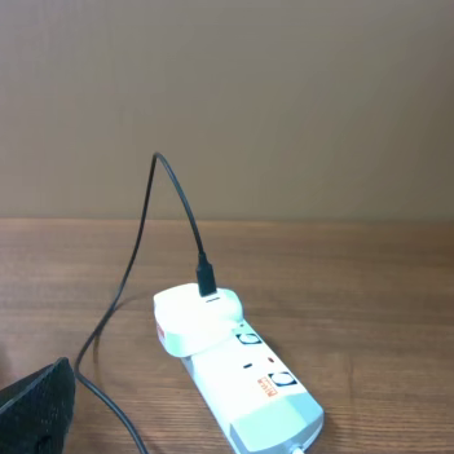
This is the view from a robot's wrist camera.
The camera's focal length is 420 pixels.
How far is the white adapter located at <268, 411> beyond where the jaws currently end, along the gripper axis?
That'd be 13.9 cm.
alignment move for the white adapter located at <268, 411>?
0.7 cm to the left and 16.2 cm down in the gripper's frame.
